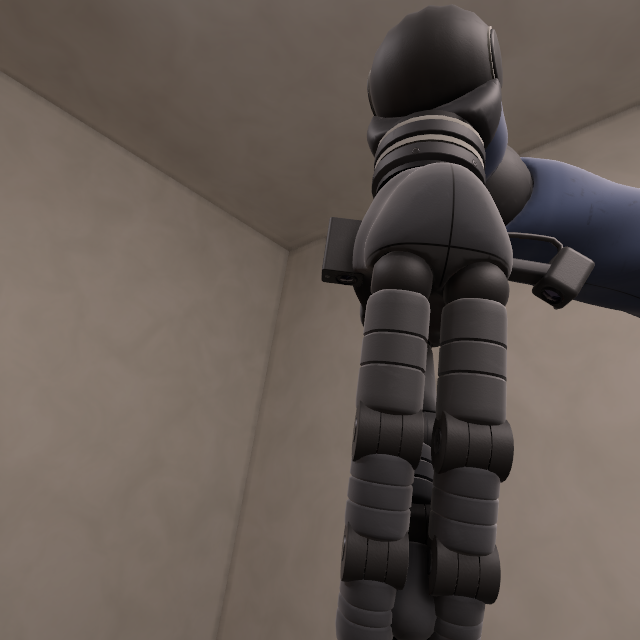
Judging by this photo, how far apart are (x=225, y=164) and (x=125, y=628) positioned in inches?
128.17

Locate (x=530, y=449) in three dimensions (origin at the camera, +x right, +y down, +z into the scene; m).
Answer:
(1.060, 0.652, 2.331)

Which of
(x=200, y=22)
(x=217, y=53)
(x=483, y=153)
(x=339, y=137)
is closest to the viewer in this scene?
(x=483, y=153)

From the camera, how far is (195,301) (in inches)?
147.44

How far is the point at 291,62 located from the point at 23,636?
3566 millimetres

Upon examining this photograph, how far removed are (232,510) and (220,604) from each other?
64.8cm

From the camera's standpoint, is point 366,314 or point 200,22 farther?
point 200,22

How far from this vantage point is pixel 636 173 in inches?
97.33

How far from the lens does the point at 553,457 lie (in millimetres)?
2244

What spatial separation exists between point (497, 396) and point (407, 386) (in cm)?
3.2

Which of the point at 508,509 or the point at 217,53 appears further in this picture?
the point at 217,53

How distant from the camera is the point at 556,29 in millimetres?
2291

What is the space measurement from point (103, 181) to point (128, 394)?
1556 mm

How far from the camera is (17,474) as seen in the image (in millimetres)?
2687

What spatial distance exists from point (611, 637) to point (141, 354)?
305.1 centimetres

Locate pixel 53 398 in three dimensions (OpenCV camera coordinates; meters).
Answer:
(-1.664, 0.490, 2.890)

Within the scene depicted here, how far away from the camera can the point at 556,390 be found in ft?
7.705

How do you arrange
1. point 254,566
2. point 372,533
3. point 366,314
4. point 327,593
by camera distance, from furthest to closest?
1. point 254,566
2. point 327,593
3. point 366,314
4. point 372,533

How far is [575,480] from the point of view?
214.3 cm

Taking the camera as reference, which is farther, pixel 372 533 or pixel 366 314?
pixel 366 314

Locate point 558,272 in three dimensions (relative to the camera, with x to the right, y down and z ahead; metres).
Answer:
(0.118, -0.023, 0.228)

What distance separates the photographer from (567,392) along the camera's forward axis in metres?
2.308

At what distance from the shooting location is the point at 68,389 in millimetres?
2960
